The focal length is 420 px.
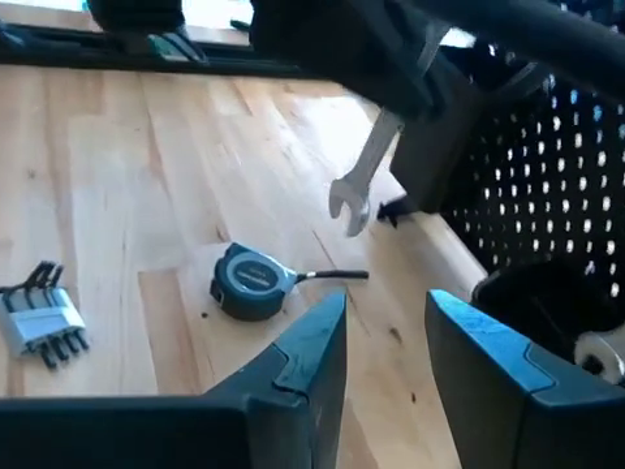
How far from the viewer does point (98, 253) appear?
380 millimetres

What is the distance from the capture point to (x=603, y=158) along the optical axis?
31.8 cm

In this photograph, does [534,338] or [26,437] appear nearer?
[26,437]

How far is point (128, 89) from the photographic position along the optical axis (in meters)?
0.573

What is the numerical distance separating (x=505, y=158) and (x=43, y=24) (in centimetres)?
64.0

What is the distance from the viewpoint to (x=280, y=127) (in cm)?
59.4

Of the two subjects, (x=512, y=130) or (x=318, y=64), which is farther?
(x=512, y=130)

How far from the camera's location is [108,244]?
0.390 metres

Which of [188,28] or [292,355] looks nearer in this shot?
[292,355]

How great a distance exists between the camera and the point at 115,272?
37.0 centimetres

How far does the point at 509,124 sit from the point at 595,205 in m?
0.108

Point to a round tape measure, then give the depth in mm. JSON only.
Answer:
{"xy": [253, 283], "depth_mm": 350}

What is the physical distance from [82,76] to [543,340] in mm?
619

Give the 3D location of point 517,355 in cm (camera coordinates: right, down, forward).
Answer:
(3.4, 2.0, 6.7)

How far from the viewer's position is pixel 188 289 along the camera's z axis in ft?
1.223

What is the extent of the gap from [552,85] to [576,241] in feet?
0.444

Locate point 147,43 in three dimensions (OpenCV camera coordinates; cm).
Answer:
(-22.9, -26.7, 61.0)

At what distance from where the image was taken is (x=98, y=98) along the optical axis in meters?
0.544
